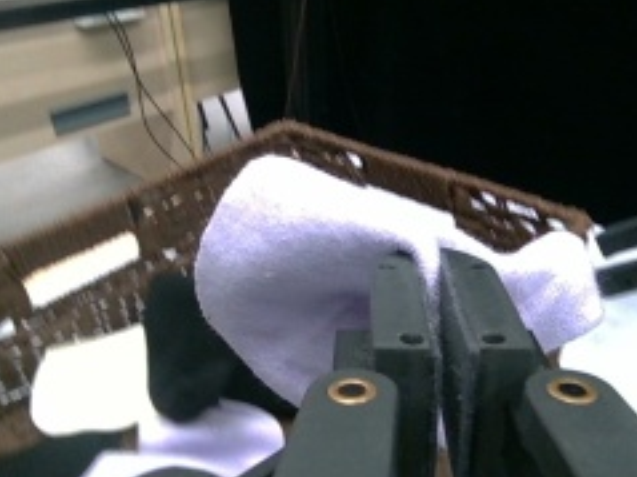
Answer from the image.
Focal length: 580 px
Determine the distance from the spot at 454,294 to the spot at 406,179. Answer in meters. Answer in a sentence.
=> The 3D distance between the spot at 454,294 and the spot at 406,179 comes to 0.327 metres.
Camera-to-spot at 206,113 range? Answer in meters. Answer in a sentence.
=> The spot at 206,113 sits 2.040 metres from the camera.
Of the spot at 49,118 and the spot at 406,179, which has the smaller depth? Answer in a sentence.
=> From the camera's viewpoint, the closer of the spot at 49,118 and the spot at 406,179 is the spot at 406,179.
